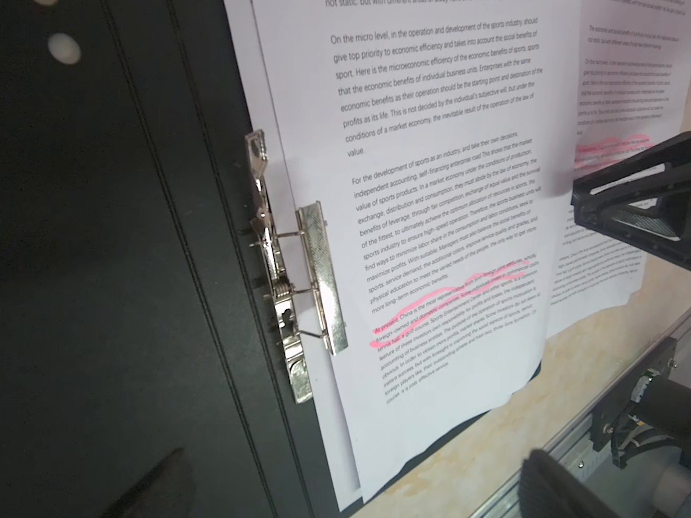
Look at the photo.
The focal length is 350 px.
**offset fingertips→the metal spine clip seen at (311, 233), gripper frame, all three axes
[mm] Answer in JSON. Positive means right and down and forward.**
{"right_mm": -17, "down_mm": -35, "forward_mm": 75}

